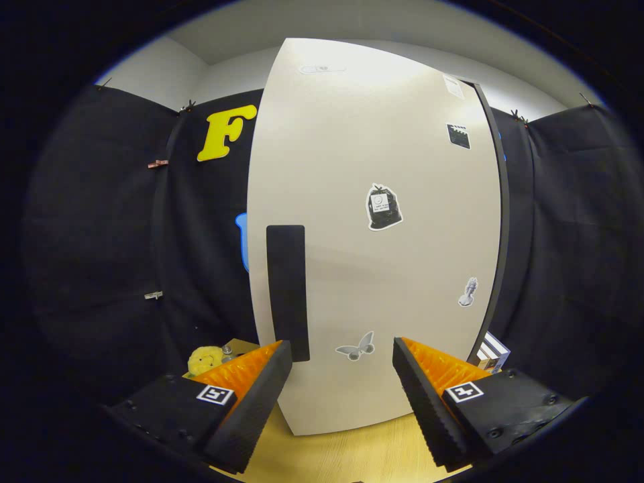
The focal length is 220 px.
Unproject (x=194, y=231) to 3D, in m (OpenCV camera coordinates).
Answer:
(-0.562, -0.054, 0.856)

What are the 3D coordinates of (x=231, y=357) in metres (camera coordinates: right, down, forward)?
(-0.275, 0.382, 0.523)

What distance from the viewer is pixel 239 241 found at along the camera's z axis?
84.5cm

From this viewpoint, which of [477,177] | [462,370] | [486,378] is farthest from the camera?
[477,177]

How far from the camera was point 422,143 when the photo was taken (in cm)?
26.3

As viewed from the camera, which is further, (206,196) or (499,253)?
(206,196)

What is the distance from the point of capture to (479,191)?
0.873ft

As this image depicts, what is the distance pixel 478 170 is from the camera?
0.26 meters

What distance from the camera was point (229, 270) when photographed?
0.86 m

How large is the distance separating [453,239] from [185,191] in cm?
104.3

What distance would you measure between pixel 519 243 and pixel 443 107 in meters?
0.91

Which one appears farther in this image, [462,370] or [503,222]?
[503,222]

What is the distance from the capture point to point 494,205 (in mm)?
266

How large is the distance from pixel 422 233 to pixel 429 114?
221 millimetres

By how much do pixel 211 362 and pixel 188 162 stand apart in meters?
0.97

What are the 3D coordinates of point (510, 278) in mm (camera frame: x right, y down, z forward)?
(895, 192, 750)

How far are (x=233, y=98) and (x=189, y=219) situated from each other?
0.72 metres

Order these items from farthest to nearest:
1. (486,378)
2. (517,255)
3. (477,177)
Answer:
(517,255), (477,177), (486,378)

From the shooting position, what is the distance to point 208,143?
846mm

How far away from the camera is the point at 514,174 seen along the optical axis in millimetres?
696

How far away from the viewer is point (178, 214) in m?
0.86

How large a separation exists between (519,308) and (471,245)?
97.6 cm
